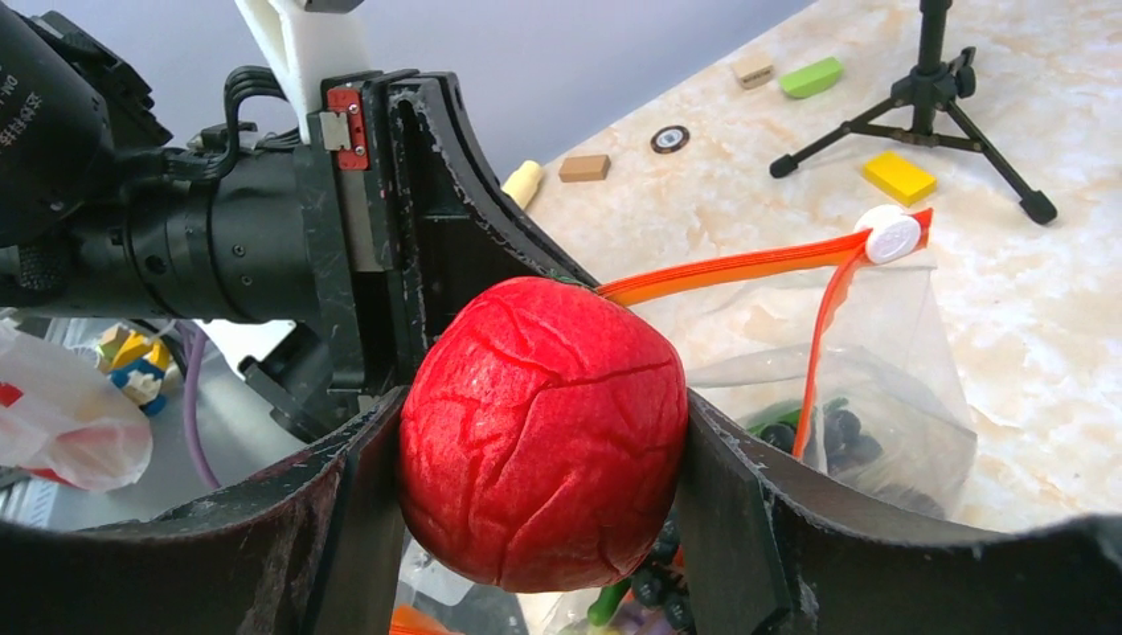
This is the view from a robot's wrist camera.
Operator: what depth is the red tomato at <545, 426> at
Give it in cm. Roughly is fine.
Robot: Relative to the camera, the red tomato at <545, 426> sits at a depth of 11 cm.
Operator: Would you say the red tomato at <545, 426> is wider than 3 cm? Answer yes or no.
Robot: yes
